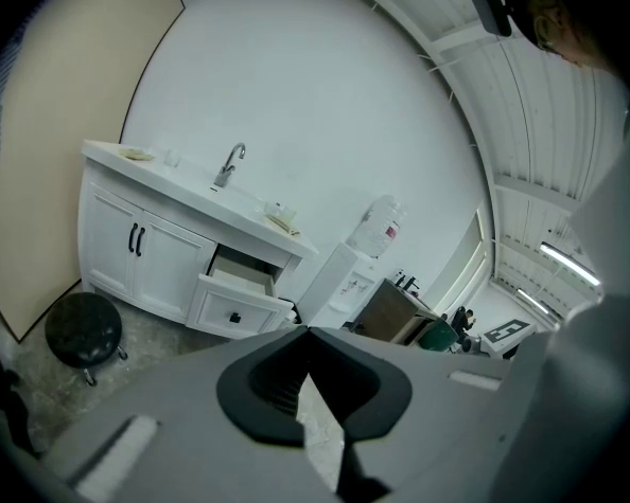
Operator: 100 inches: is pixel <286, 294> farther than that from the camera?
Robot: no
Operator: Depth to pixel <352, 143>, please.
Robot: 37.9 inches
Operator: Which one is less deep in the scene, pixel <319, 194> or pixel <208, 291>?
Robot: pixel <208, 291>
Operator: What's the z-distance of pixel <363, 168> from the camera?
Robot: 41.9 inches
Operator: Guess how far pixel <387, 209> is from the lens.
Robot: 42.2 inches
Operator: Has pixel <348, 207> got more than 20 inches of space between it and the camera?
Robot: yes
